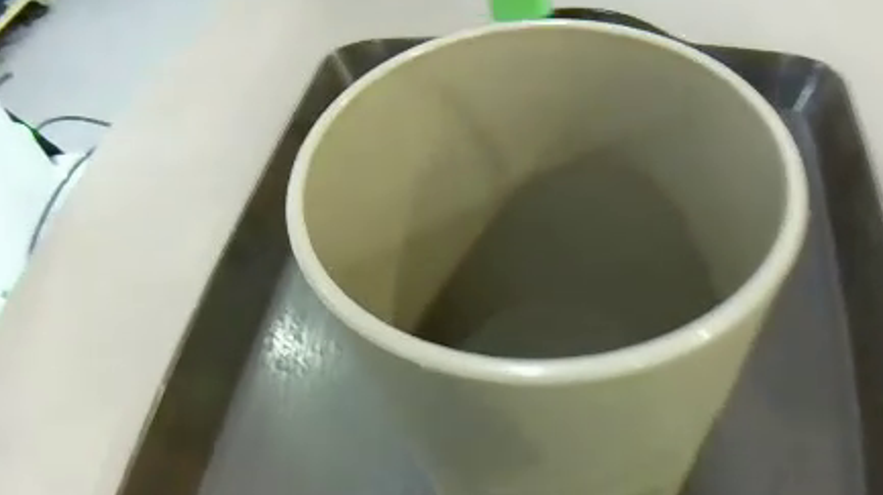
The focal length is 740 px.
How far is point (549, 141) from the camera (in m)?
0.168
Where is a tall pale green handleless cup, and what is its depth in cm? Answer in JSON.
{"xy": [545, 216], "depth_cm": 18.6}
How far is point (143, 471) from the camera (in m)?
0.251
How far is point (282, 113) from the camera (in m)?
0.416
